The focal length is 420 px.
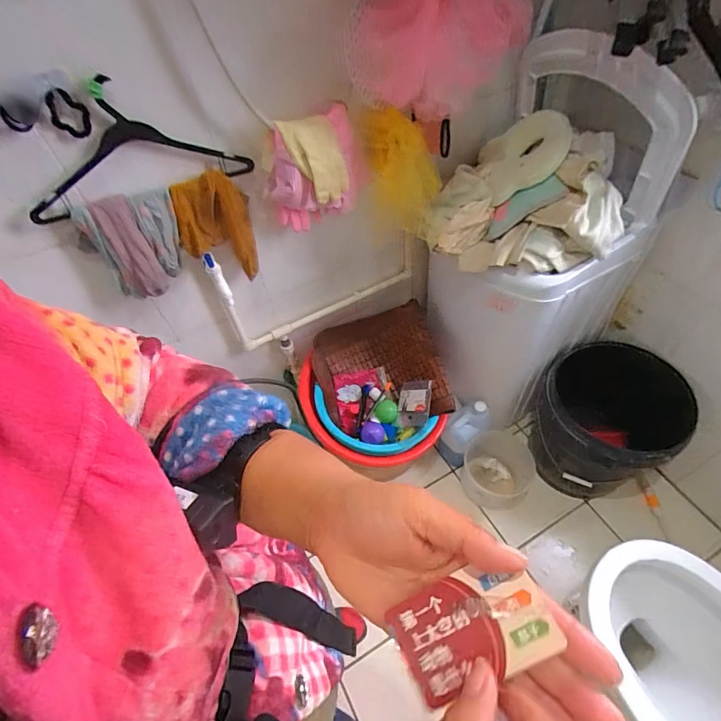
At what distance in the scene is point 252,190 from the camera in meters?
0.898

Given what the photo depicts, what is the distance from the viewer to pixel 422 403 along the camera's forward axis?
47.74 inches

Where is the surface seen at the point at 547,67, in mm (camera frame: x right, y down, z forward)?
(449, -705, 1004)

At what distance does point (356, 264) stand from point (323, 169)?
1.306 ft

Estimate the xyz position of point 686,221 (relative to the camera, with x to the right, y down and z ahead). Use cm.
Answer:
(78.3, -33.5, 99.7)

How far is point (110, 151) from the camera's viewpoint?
74.7 centimetres

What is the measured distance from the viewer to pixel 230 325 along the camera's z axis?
3.841ft

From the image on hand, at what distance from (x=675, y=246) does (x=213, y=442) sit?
1239 millimetres

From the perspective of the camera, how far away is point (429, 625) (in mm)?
224

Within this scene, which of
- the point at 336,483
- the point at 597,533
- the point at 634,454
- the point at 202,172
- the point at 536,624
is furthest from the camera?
the point at 597,533

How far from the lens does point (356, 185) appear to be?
41.78 inches

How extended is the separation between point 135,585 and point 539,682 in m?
0.215

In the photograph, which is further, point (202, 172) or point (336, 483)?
point (202, 172)

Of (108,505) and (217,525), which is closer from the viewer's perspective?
(108,505)

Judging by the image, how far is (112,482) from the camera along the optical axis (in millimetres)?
225

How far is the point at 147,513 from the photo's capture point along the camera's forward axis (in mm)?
231

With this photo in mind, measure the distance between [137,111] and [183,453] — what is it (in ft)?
2.302

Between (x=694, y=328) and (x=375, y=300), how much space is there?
35.92 inches

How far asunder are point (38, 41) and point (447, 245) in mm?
822

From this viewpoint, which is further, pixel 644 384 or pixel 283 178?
pixel 644 384

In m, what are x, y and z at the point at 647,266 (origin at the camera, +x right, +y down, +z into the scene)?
(0.792, -0.259, 1.147)

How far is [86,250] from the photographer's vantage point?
32.92 inches

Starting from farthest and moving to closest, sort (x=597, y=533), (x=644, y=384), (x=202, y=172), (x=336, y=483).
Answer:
(x=597, y=533), (x=644, y=384), (x=202, y=172), (x=336, y=483)
